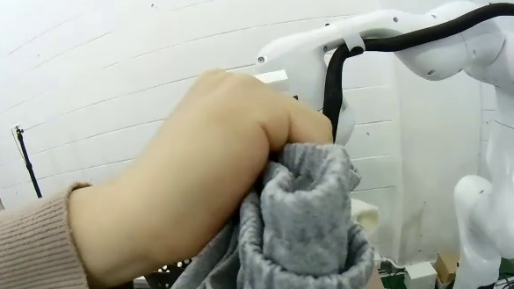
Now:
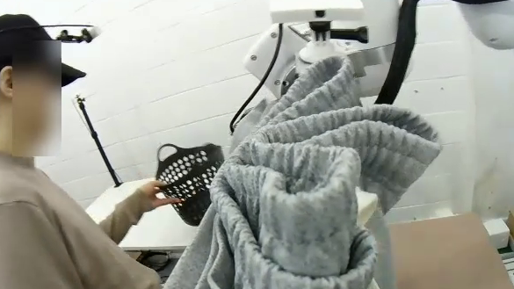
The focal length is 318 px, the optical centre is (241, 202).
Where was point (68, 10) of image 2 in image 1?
[20, 41]
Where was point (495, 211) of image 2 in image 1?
[425, 254]
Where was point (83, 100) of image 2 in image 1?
[21, 131]
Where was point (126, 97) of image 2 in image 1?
[63, 132]
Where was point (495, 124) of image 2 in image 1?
[424, 167]
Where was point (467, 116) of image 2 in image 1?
[394, 160]
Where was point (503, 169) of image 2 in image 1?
[433, 212]
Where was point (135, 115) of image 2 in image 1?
[71, 150]
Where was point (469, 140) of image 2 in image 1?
[396, 185]
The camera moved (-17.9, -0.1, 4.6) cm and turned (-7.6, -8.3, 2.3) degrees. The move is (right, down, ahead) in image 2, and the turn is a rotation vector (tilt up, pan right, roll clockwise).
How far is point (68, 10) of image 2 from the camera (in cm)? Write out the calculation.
Match in image 1: (20, 41)
Lens distortion: too large to triangulate
Depth ≈ 152.2 cm
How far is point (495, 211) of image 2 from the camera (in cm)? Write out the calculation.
Match in image 1: (425, 254)
Lens distortion: too large to triangulate
Depth ≈ 151.1 cm
